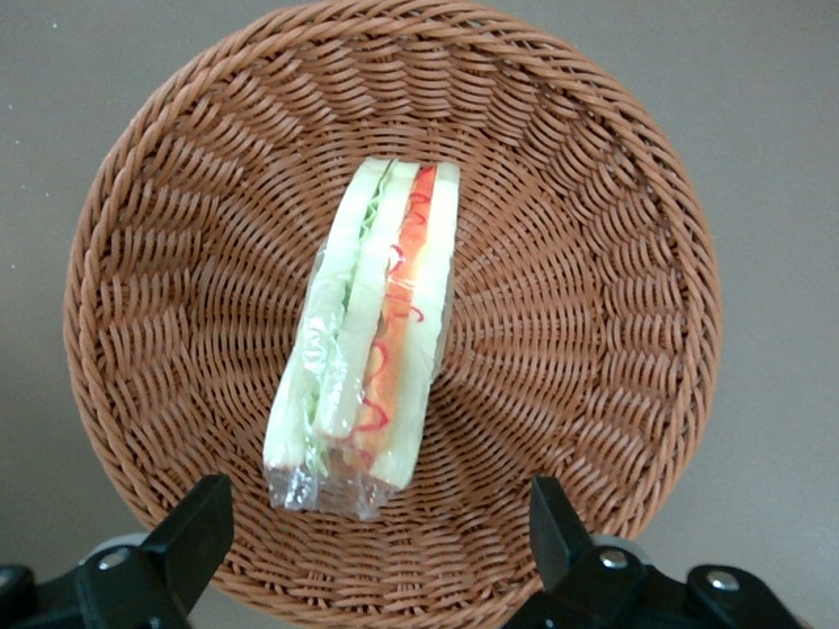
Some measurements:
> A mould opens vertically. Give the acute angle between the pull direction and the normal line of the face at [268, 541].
roughly 56°
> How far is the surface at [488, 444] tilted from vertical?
roughly 86°
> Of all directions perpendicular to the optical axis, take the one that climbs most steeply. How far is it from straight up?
roughly 82°
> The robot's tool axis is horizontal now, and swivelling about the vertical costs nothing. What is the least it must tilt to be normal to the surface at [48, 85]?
roughly 90°
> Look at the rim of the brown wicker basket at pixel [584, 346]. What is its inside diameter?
roughly 0.27 m
